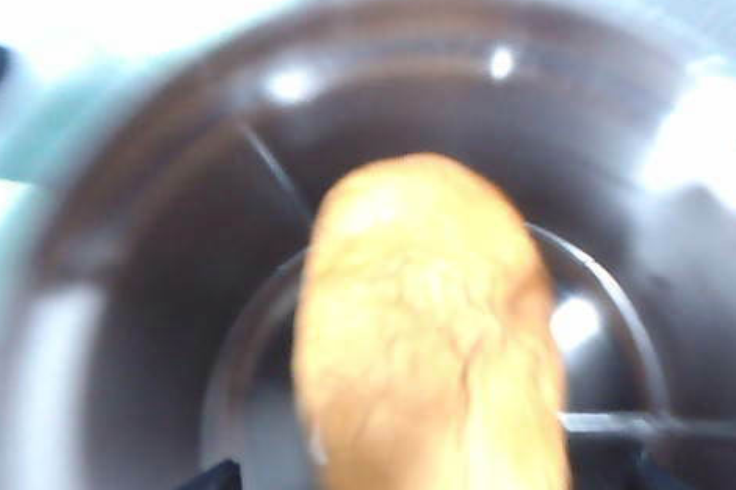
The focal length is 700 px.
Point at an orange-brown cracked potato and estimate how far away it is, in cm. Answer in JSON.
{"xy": [434, 393], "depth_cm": 12.6}
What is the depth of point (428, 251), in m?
0.135
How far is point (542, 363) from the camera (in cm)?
13.5
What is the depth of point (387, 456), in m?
0.126
